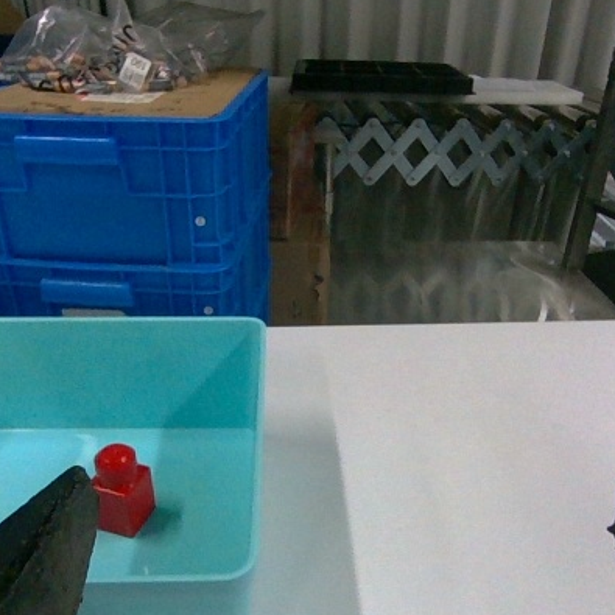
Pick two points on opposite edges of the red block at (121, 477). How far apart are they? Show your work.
Real size ≈ 6.0 cm
Edges: (117, 445), (130, 535)
Size in the image = √((130 − 117)² + (535 − 445)²) = 91 px
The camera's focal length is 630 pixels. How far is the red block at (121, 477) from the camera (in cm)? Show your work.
Distance from the camera = focal length × real size / size in the image = 630 × 6.0 / 91 = 41.5 cm
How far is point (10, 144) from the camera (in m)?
0.630
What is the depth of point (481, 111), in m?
1.574
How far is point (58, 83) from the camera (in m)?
0.784
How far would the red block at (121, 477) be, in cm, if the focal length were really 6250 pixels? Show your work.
Distance from the camera = focal length × real size / size in the image = 6250 × 6.0 / 91 = 412.1 cm
